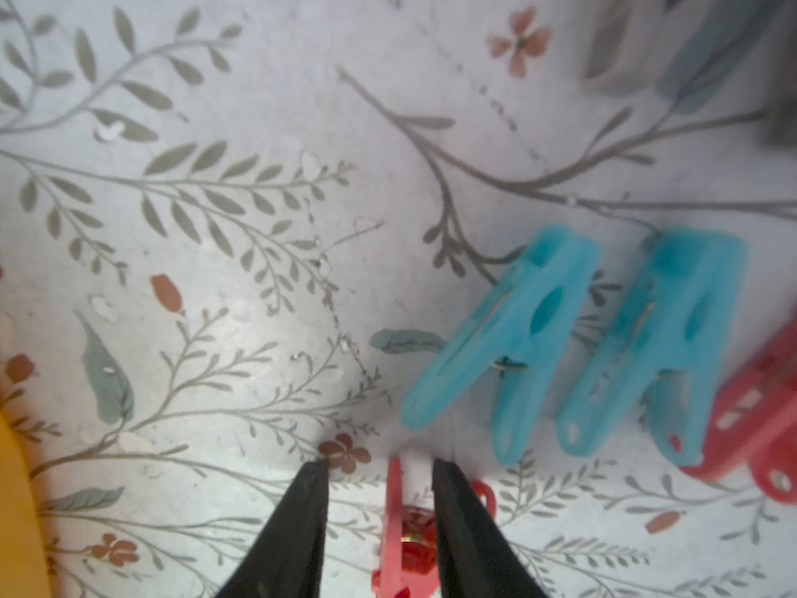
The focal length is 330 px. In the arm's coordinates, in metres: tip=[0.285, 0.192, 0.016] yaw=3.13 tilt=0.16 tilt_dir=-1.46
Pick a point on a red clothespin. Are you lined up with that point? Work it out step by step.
Red clothespin: at (407, 576)
Spot straight below the gripper: (380, 471)
Gap right in the image ≈ 0.008 m
Gap up in the image ≈ -0.024 m
Image right, in the arm's axes = (cos(yaw), sin(yaw)) = (cos(3.13), sin(3.13)) = (-1.000, 0.012)
Image up, in the arm's axes = (-sin(yaw), cos(yaw)) = (-0.012, -1.000)
Move = gap right × image right + gap up × image up = 0.008 × (-1.000, 0.012) + (-0.024) × (-0.012, -1.000) = (-0.008, 0.024) m
New position = tip + move = (0.285, 0.192) + (-0.008, 0.024) = (0.277, 0.216) m
Length of the move = √((-0.008)² + 0.024²) = 0.025 m
Lined up (within 0.02 m)? 0.025 ≥ 0.02, so no
